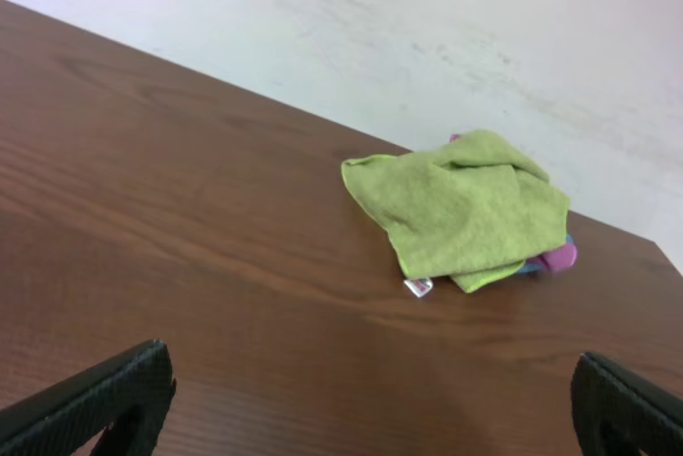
Input: Planning a pinch grasp on the cloth: how wide is it in m? A rough figure will do. Format: JSON
Output: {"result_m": 0.20}
Input: Please report the distance between the lens and the small white tag. Give it in m. A rough figure will do. Format: JSON
Output: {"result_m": 0.39}
